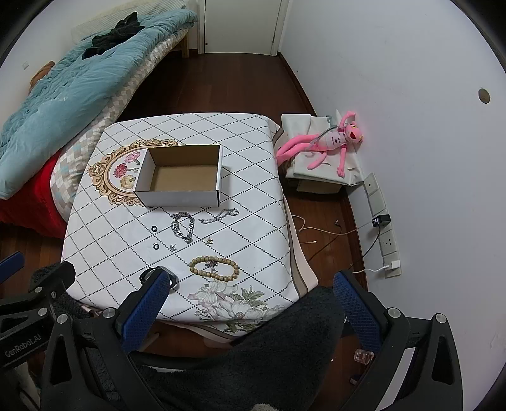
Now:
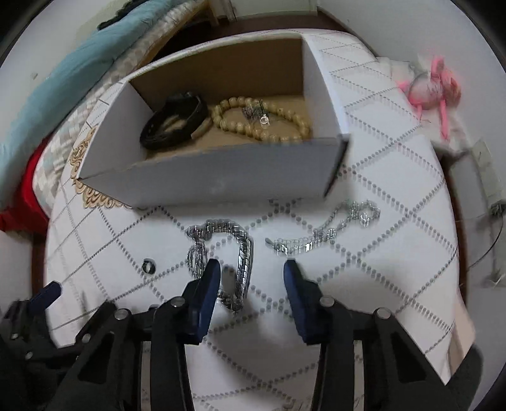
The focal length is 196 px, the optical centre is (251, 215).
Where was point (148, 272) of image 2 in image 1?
[153, 231]
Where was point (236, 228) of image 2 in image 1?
[189, 215]
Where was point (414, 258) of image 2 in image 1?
[252, 228]
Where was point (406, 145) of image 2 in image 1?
[258, 188]
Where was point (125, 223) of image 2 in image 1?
[141, 212]
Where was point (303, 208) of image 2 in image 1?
[211, 209]
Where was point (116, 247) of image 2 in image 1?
[136, 222]
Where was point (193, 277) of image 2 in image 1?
[173, 231]
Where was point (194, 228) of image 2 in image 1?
[174, 214]
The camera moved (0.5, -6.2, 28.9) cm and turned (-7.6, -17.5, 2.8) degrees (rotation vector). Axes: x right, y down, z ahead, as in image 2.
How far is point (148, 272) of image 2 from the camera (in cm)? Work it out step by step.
Match in image 1: (153, 231)
Lens distortion: too large to triangulate
Depth: about 14.7 cm
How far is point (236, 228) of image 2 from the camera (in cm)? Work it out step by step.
Match in image 1: (189, 215)
Lens distortion: small
Corrected for the turn = (189, 215) rotated by (7.6, 17.5, -2.8) degrees = (250, 191)
Shift in y = 191 - 228 = -37 px
Pixels from centre = 191 - 215 = -24 px
Depth = (focal length * move down - pixels from centre * move ahead) / shift = (196 * (-6.2) - (-24) * 28.9) / (-37) = (-1215.2 - (-693.6)) / (-37) = -521.6 / (-37) = 14.1 cm
